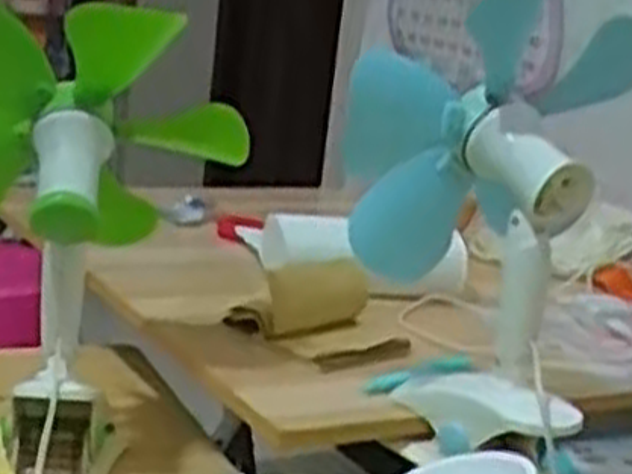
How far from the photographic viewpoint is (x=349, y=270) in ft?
3.135

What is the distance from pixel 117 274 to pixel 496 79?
0.475 meters

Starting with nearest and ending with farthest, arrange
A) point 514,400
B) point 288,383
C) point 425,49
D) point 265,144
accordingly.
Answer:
point 514,400 < point 288,383 < point 425,49 < point 265,144

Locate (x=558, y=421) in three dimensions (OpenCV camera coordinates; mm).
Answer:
(158, 121, 791)

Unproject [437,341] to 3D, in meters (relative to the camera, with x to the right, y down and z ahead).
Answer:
(0.113, 0.097, 1.123)

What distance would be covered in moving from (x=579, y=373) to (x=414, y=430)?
209 mm

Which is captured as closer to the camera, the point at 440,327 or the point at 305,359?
the point at 305,359

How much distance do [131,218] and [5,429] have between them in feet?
0.596

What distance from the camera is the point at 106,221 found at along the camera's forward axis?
2.864 feet

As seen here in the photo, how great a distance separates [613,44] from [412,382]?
0.280 m

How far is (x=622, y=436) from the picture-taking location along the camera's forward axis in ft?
3.209

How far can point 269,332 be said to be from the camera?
949mm

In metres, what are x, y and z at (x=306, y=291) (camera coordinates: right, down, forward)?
(-0.007, 0.044, 0.961)

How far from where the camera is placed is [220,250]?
124.9cm

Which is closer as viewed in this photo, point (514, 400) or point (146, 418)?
point (514, 400)

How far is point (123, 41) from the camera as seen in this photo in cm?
82.8

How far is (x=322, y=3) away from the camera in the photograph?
291.3cm

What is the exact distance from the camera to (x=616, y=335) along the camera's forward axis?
3.555ft

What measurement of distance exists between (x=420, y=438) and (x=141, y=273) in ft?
1.327

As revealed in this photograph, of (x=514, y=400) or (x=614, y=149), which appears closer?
(x=514, y=400)

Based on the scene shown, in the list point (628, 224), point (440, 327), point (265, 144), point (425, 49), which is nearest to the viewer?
point (440, 327)

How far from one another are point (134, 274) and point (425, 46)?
818 mm

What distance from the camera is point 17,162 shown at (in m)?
0.884
